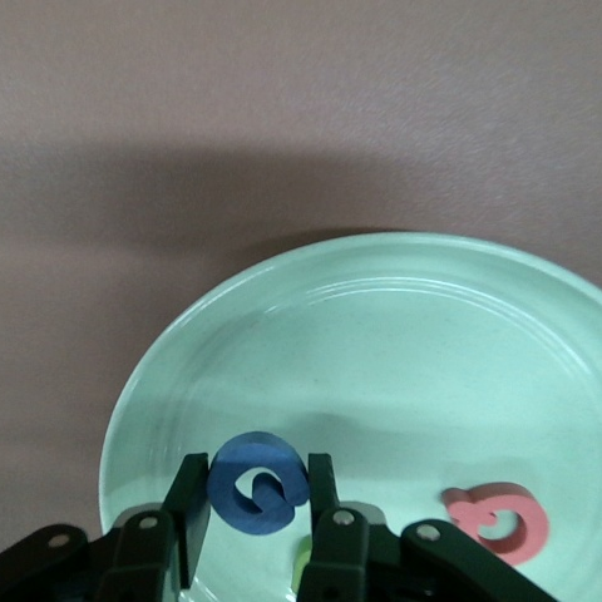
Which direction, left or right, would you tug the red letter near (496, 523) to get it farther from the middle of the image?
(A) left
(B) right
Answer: (B)
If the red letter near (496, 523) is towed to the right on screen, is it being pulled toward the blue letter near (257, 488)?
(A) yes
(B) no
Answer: (B)
